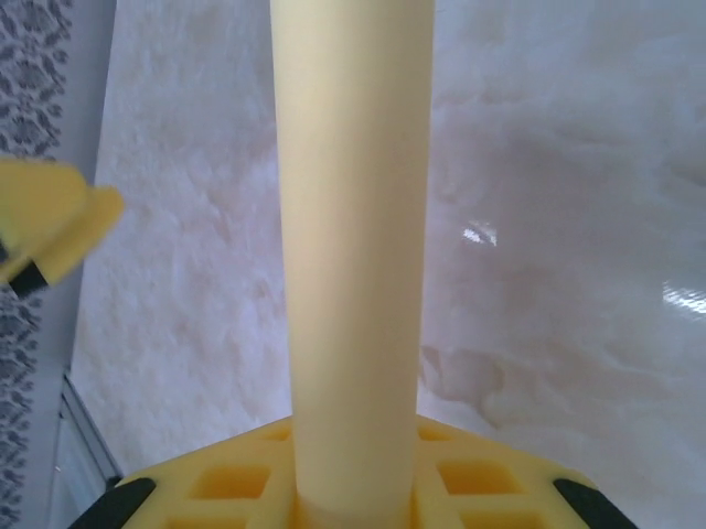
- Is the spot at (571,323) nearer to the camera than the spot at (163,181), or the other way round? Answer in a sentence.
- The spot at (571,323) is closest.
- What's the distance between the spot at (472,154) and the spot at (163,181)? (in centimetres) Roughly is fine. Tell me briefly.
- 29 centimeters or so.
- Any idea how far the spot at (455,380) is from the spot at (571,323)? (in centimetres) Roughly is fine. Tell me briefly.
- Roughly 5 centimeters.
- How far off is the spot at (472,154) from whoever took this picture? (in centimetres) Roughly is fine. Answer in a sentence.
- Its depth is about 18 centimeters.
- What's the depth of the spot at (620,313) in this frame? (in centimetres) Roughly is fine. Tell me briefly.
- Estimated at 14 centimeters.
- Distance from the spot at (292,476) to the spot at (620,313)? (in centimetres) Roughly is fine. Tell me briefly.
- Somewhere around 13 centimeters.
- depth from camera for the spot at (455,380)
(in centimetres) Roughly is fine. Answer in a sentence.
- I'd estimate 19 centimeters.
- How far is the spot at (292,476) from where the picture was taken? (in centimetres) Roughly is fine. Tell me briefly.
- Maybe 6 centimeters.
